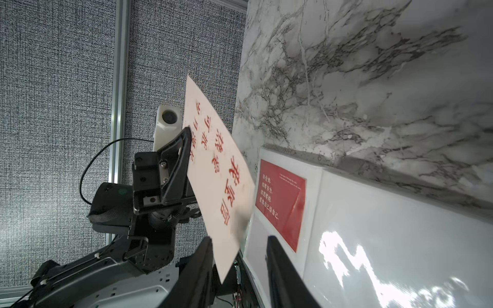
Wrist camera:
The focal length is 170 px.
Determine the axial distance between the fingertips and the open photo album at <400, 239>. Measure in millimetres. -> The open photo album at <400, 239>: 27mm.
Am I to the right of the open photo album at <400, 239>, meaning I should slide left? -> No
